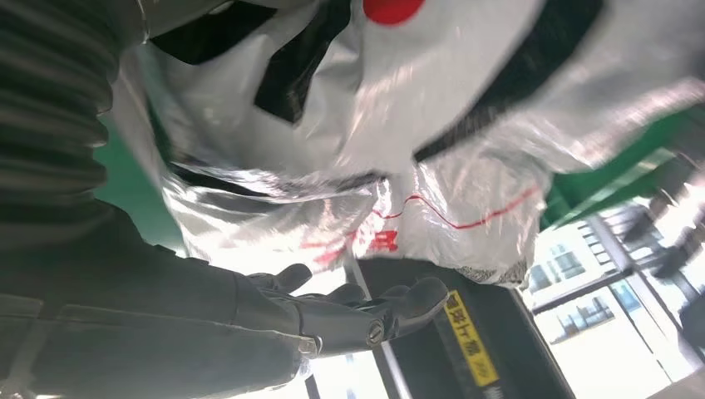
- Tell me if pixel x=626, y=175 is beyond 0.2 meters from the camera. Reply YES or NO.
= YES.
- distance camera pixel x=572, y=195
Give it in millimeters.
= 429
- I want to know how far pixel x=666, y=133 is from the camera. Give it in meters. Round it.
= 0.32
